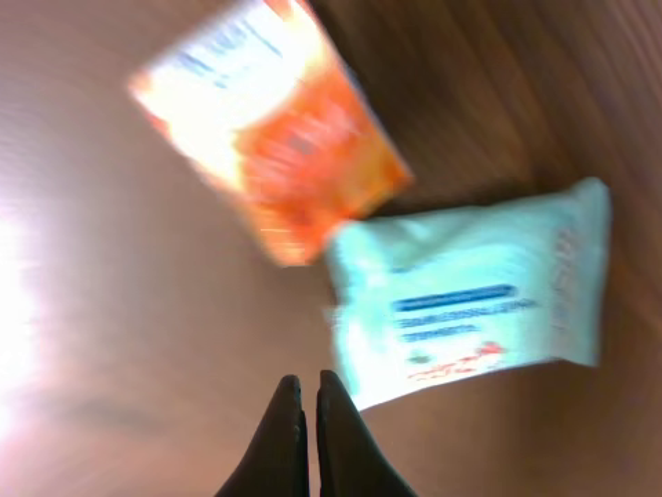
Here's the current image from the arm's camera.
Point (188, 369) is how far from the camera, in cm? 17.9 cm
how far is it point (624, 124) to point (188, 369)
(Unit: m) 0.228 m
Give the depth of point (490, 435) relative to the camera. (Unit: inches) 9.8 in
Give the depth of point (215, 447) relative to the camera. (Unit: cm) 19.3 cm
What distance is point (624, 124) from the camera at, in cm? 22.0 cm
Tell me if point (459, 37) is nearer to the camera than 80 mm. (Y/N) N
